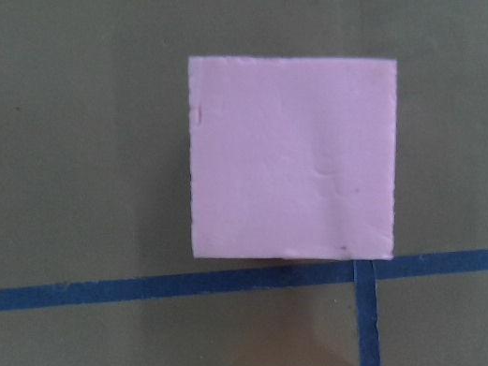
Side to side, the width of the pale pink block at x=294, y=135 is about 6.2 centimetres.
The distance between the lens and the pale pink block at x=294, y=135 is 13.1 centimetres.
